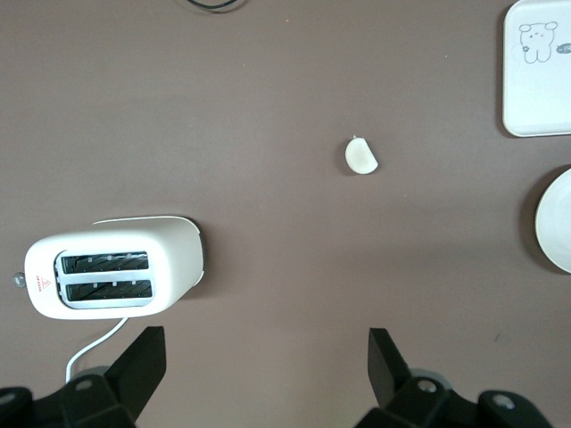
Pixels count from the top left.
Estimate depth: the white two-slot toaster at (111, 275). Use centimeters. Just the number.
51.2
Estimate the distance between the camera and pixel (326, 106). Use centimeters. Just the number.
60.6
Where along the depth axis is pixel (34, 212), counting from the camera? Use centimeters. Just the number.
65.2
Camera distance of pixel (442, 168)? Use centimeters. Just the number.
60.9
What depth does the camera see pixel (525, 113) at? Use centimeters. Just the number.
58.6
For this image, determine the depth of pixel (538, 55). Use centimeters. Just the number.
57.4
